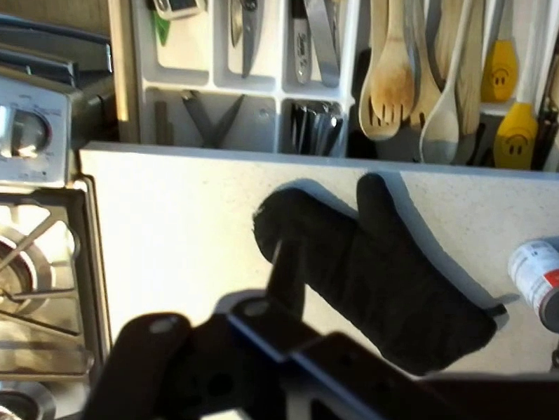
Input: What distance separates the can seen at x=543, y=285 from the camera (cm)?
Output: About 58.2 cm
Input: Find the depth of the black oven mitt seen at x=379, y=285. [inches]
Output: About 25.7 in
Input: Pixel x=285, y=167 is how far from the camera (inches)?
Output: About 25.1 in
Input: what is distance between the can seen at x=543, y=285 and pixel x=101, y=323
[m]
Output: About 0.567 m
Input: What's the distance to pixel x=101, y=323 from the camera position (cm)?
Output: About 71.6 cm
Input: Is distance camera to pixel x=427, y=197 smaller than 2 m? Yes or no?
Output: Yes
